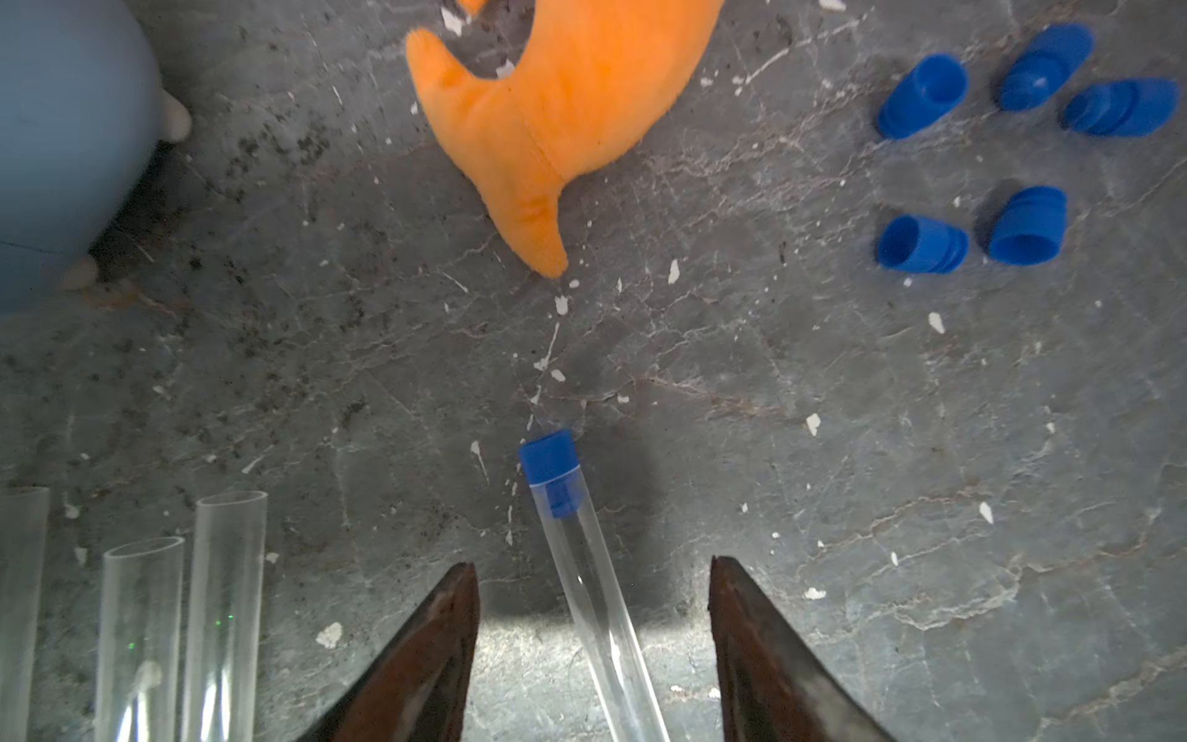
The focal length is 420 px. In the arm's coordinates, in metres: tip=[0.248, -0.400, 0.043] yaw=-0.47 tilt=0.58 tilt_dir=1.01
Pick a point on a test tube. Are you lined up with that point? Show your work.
Test tube: at (550, 454)
Spot straight below the gripper: (587, 544)
Offset right in the image ≈ -0.010 m
Offset up in the image ≈ 0.026 m
Image right, in the arm's axes = (cos(yaw), sin(yaw)) = (cos(-0.47), sin(-0.47)) = (0.892, -0.453)
Image up, in the arm's axes = (-sin(yaw), cos(yaw)) = (0.453, 0.892)
Move = offset right × image right + offset up × image up = -0.010 × (0.892, -0.453) + 0.026 × (0.453, 0.892) = (0.003, 0.028) m
Target = tip + move = (0.248, -0.400) + (0.003, 0.028) = (0.251, -0.372) m
Distance to move = √(0.003² + 0.028²) = 0.028 m
Lined up (within 0.02 m)? 0.028 ≥ 0.02, so no
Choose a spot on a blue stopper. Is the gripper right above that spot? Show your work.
Blue stopper: at (933, 88)
Spot straight below the gripper: (587, 544)
Offset right in the image ≈ 0.102 m
Offset up in the image ≈ 0.125 m
Image right, in the arm's axes = (cos(yaw), sin(yaw)) = (cos(-0.47), sin(-0.47)) = (0.892, -0.453)
Image up, in the arm's axes = (-sin(yaw), cos(yaw)) = (0.453, 0.892)
Move = offset right × image right + offset up × image up = 0.102 × (0.892, -0.453) + 0.125 × (0.453, 0.892) = (0.148, 0.065) m
Target = tip + move = (0.248, -0.400) + (0.148, 0.065) = (0.396, -0.335) m
Distance to move = √(0.148² + 0.065²) = 0.162 m
Lined up (within 0.02 m)? 0.162 ≥ 0.02, so no
